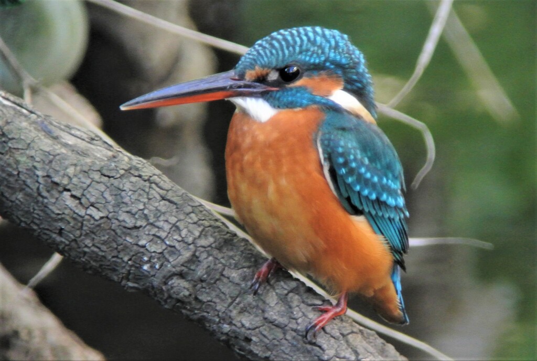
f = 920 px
Can I get the width of the bird near (311, 166)?
A) 0.117 m
B) 0.025 m
C) 0.011 m
D) 0.054 m
=> D)
